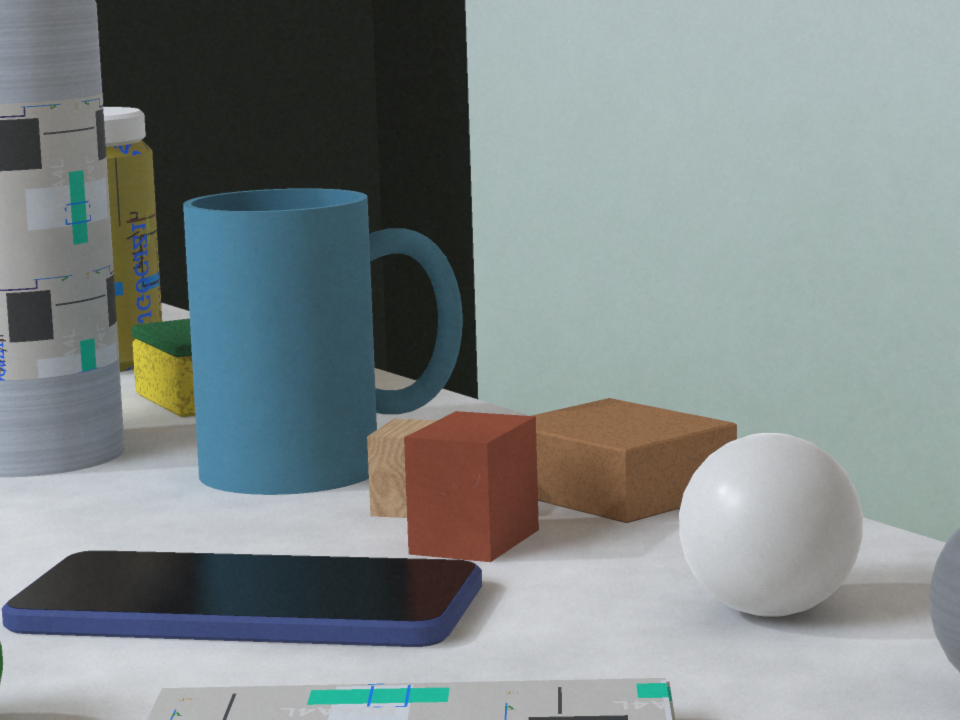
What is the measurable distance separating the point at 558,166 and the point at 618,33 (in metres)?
0.115

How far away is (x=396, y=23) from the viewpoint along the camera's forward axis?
3.802 metres

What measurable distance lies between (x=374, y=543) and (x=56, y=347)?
0.185 metres

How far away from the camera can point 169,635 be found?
0.702 m

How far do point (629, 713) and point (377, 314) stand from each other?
2.912 meters

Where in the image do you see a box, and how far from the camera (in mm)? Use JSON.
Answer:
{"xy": [622, 457], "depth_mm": 814}

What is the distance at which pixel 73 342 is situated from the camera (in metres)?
0.916

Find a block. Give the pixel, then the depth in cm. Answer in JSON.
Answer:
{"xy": [471, 485], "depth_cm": 77.3}

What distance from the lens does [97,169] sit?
3.017ft

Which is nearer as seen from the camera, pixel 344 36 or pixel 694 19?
pixel 694 19

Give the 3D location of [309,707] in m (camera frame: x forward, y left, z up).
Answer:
(0.605, 0.045, -0.093)

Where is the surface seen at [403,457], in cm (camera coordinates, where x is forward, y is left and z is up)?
(83.1, 2.8, -3.6)

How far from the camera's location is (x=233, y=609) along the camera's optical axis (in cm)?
70.4

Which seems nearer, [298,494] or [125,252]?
[298,494]

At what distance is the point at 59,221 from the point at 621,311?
0.624m

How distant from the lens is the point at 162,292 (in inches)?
129.75

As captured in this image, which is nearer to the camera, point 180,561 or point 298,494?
point 180,561

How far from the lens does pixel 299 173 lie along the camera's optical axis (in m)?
3.386

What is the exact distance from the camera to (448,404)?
102.6 centimetres
